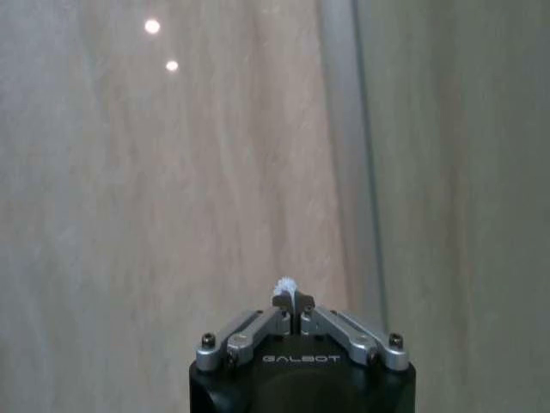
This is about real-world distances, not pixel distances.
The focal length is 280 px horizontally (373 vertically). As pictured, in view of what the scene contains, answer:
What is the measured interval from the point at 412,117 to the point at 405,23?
82mm

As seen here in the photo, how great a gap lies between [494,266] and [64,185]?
536mm

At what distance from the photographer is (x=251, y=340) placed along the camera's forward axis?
0.437 ft

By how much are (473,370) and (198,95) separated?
459mm

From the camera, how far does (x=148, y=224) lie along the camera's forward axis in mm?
310

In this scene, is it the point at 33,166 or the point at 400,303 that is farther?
the point at 400,303

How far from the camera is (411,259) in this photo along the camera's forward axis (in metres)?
0.352

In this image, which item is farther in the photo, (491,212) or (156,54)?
(491,212)

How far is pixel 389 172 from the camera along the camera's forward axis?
13.05 inches

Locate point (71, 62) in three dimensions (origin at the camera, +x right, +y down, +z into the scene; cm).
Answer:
(-21.6, -11.9, 28.5)

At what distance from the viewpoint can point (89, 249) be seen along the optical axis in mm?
304

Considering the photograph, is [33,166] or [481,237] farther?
[481,237]

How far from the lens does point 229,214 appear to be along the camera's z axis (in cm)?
32.3

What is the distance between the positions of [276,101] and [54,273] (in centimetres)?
28.6

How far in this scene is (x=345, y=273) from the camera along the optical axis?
1.152 feet

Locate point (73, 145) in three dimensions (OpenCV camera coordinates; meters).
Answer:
(-0.219, -0.054, 0.292)

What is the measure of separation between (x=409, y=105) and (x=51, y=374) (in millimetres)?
478

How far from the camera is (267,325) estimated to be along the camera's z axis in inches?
6.12

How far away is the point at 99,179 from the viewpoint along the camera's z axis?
0.979ft

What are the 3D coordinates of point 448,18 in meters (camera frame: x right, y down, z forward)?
(0.208, -0.177, 0.329)

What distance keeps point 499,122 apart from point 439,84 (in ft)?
0.310
